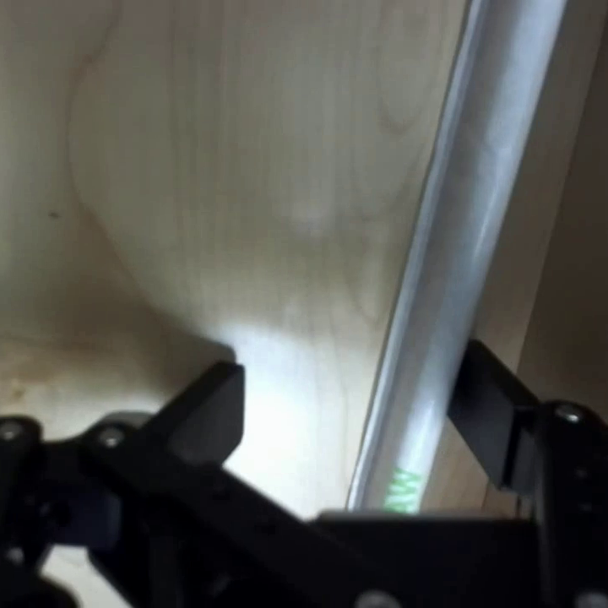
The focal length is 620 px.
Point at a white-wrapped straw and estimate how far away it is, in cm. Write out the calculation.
Position in the image: (463, 240)
Endpoints: (412, 243), (490, 263)
Size in pixels = √((490 - 412)² + (263 - 243)²) = 81 px
Physical size ≈ 1.8 cm
Depth = focal length × physical size / size in pixels = 620 × 1.8 / 81 = 13.8 cm
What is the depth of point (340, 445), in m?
0.165
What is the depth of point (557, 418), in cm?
12.4
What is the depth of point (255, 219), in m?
0.136
